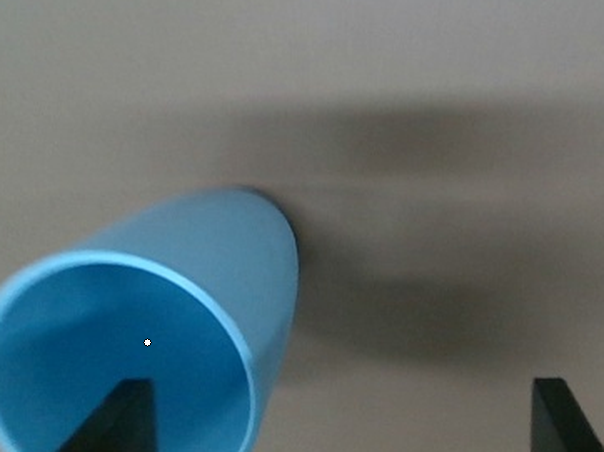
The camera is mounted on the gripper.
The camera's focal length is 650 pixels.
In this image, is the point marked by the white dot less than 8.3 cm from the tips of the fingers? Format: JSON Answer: {"result": false}
